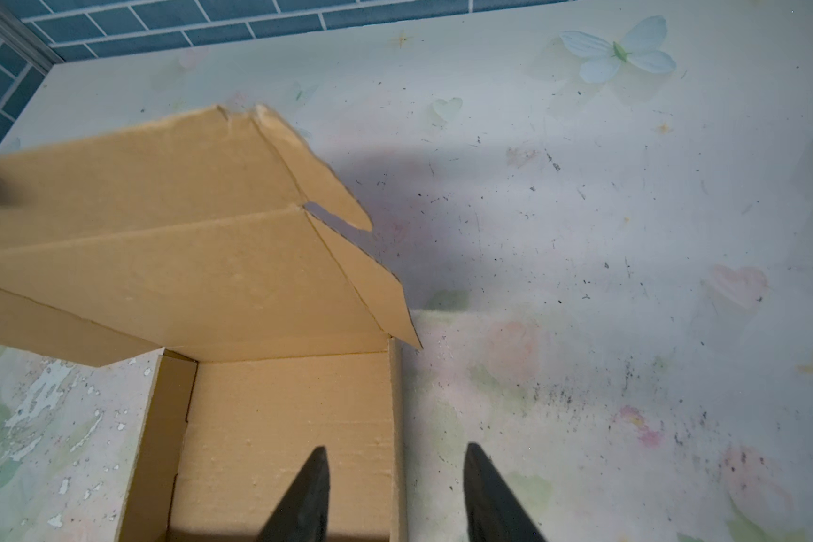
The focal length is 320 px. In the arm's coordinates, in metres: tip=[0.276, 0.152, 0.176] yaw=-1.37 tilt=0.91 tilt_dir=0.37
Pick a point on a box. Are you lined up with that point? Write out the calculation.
Box: at (150, 239)
Where the gripper would land if it went straight down: (434, 443)
Gap right in the picture ≈ -0.097 m
Gap up in the picture ≈ 0.076 m
Picture right, in the arm's axes = (cos(yaw), sin(yaw)) = (cos(-1.37), sin(-1.37)) = (0.199, -0.980)
Picture up, in the arm's axes = (-sin(yaw), cos(yaw)) = (0.980, 0.199)
Move = gap right × picture right + gap up × picture up = -0.097 × (0.199, -0.980) + 0.076 × (0.980, 0.199) = (0.055, 0.110) m
Target = tip + move = (0.276, 0.152) + (0.055, 0.110) = (0.331, 0.262) m
Length of the move = √(0.055² + 0.110²) = 0.123 m
Lined up (within 0.02 m)? 0.123 ≥ 0.02, so no
